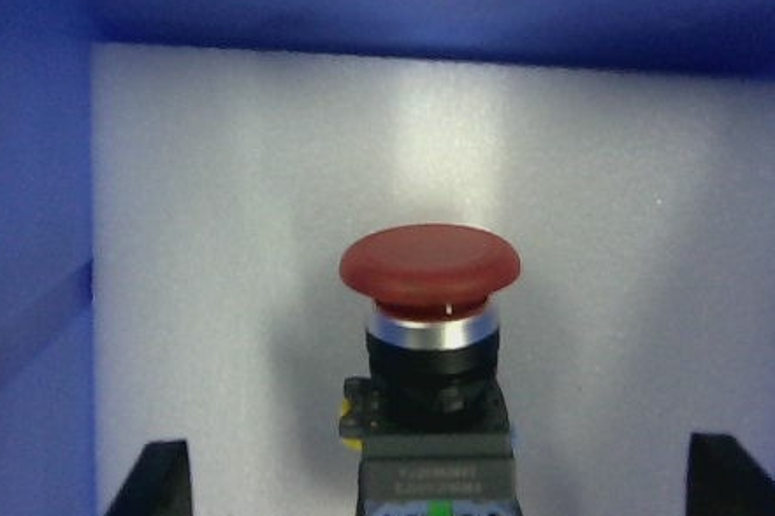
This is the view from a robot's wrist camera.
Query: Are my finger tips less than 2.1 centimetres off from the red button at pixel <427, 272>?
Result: No
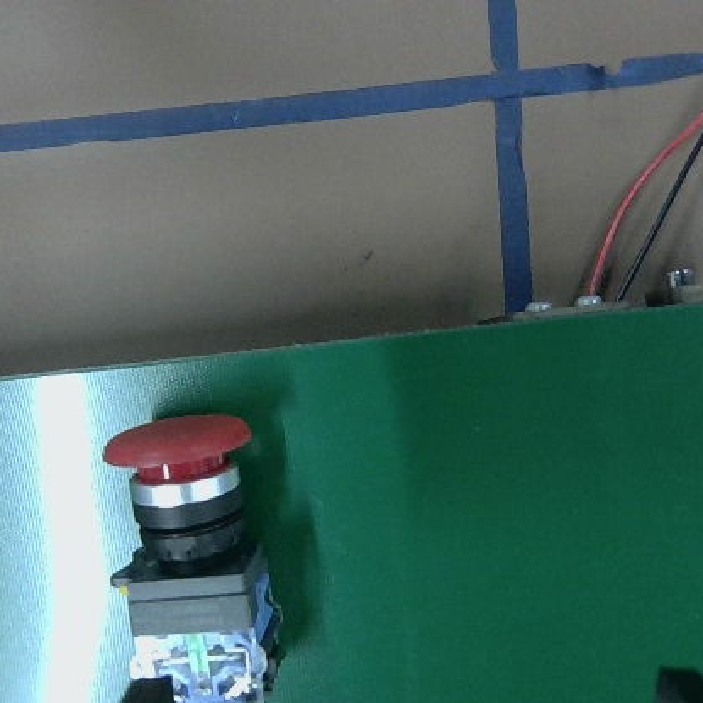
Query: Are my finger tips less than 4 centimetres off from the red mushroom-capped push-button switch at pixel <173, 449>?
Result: No
